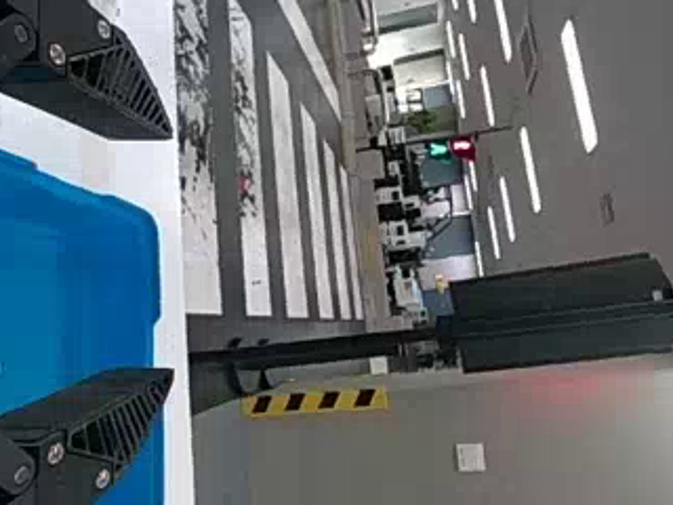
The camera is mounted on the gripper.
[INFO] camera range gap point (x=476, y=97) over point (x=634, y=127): 12.4 ft.
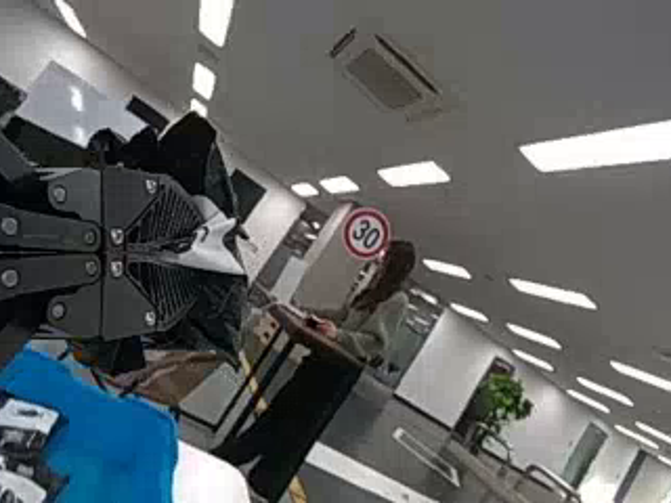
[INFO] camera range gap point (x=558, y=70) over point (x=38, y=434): 5.9 ft.
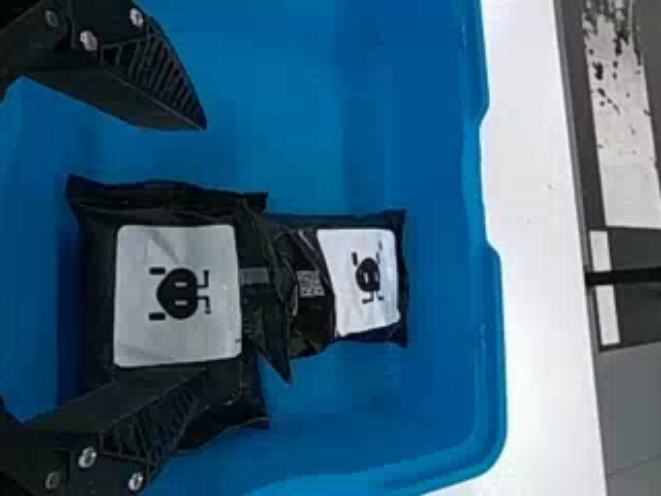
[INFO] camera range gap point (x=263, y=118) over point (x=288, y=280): 0.2 ft.
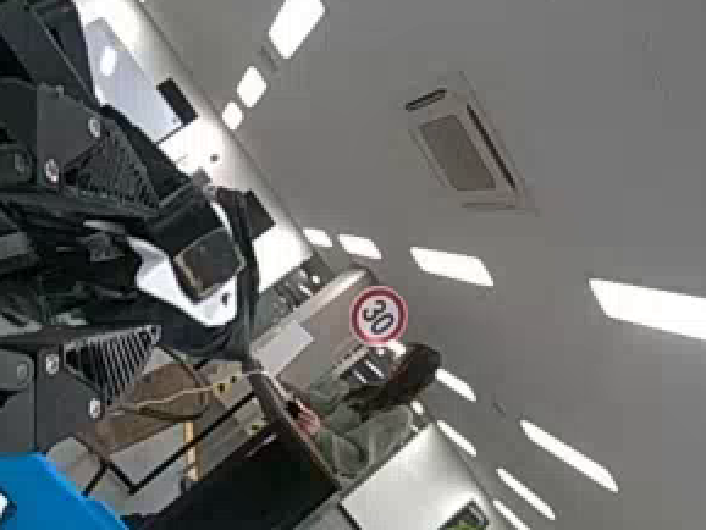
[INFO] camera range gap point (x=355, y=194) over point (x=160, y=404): 11.4 ft.
